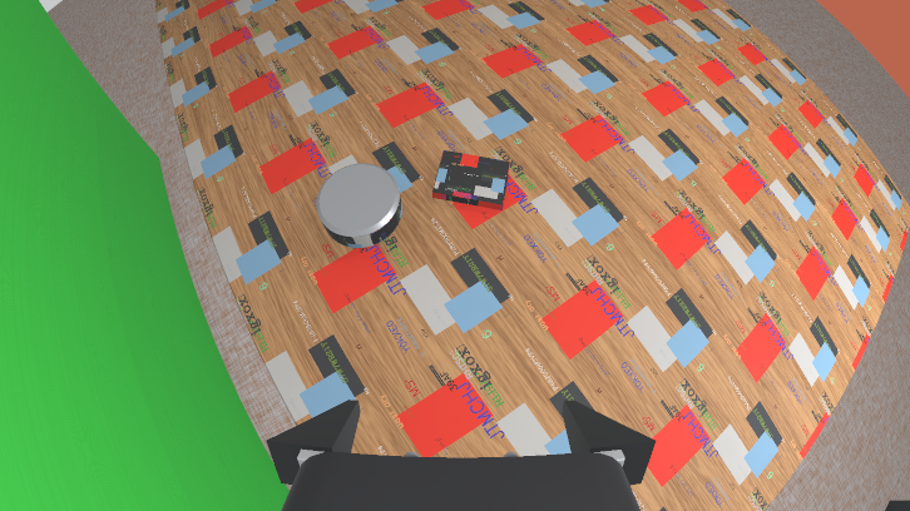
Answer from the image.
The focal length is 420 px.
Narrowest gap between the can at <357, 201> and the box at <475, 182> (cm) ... 3.3
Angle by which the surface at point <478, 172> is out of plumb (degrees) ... 90
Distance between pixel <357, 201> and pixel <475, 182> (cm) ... 12.4
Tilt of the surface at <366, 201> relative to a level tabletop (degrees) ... 0
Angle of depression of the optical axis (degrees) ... 67
